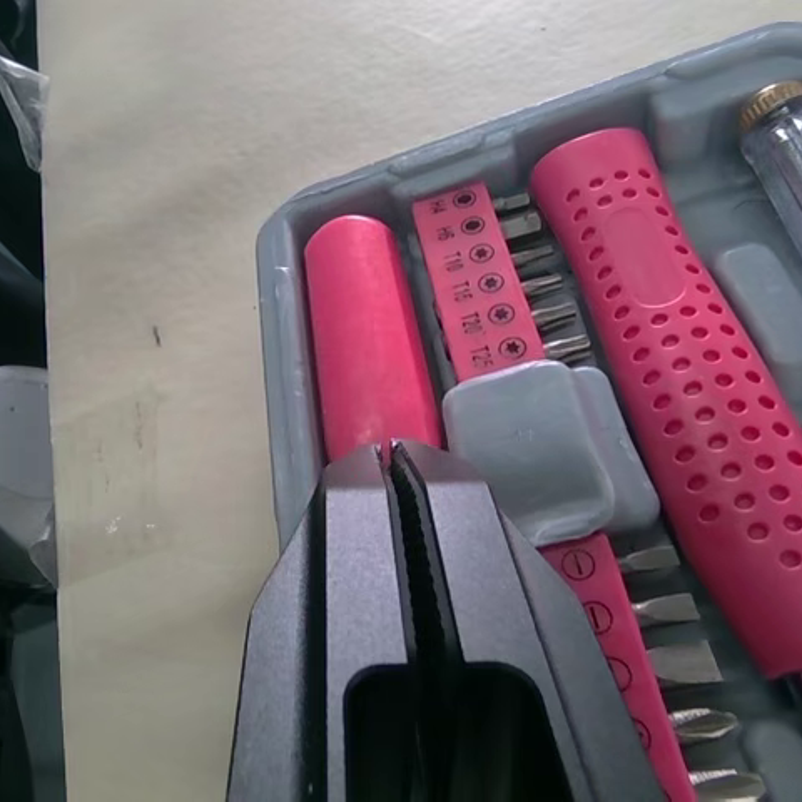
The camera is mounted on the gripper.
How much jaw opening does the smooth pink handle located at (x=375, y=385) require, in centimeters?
2.0cm
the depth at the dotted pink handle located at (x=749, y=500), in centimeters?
9.6cm
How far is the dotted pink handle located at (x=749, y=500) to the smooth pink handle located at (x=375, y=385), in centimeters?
6.0cm
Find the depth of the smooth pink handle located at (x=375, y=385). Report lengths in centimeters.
11.6cm
